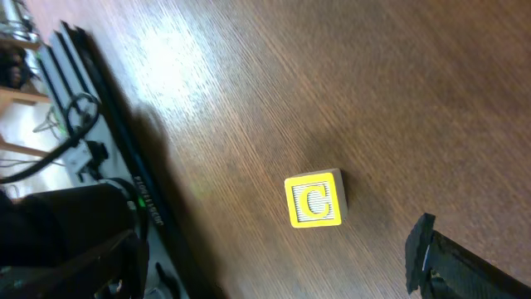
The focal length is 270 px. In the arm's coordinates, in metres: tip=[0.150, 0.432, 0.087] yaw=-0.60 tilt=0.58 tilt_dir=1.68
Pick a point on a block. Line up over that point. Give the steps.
Block: pixel (314, 188)
Spot straight below the gripper: (309, 208)
Offset right in the picture ≈ 0.002 m
Offset up in the picture ≈ 0.012 m
Picture right, in the arm's axes = (cos(yaw), sin(yaw)) = (cos(-0.60), sin(-0.60)) = (0.825, -0.565)
Picture up, in the arm's axes = (-sin(yaw), cos(yaw)) = (0.565, 0.825)
Move = offset right · picture right + offset up · picture up = 0.002 · (0.825, -0.565) + 0.012 · (0.565, 0.825) = (0.008, 0.009) m
Target = tip + move = (0.150, 0.432) + (0.008, 0.009) = (0.158, 0.441) m
Distance to move = √(0.008² + 0.009²) = 0.012 m
Lined up before the move (within 0.02 m)? 0.012 < 0.02, so yes
